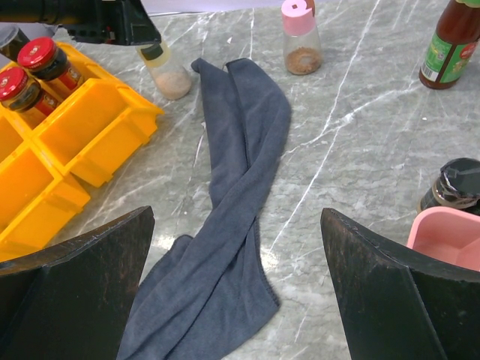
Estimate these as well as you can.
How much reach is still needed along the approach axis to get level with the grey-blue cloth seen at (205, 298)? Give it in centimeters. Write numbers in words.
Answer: Four centimetres
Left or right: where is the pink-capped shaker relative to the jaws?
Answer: Right
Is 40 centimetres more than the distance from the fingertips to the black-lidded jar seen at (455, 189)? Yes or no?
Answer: Yes
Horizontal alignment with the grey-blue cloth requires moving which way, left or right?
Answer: Left
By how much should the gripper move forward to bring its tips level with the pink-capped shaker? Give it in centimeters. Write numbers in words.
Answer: Thirty-seven centimetres
